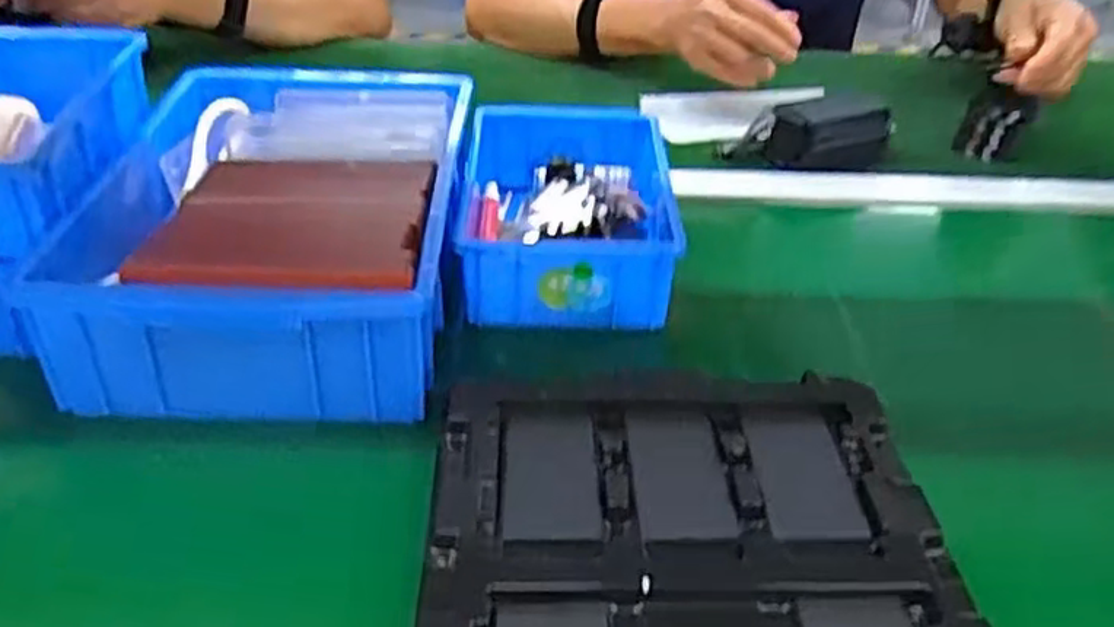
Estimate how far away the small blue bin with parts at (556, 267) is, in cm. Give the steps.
Opposite edges: (453, 235), (684, 234)
Actual size ≈ 15.6 cm
Size in pixels = √((684 − 453)² + (235 − 234)²) = 231 px
Focal length ≈ 930 px
Distance = focal length × actual size ÷ size in pixels = 930 × 15.6 ÷ 231 = 62.8 cm
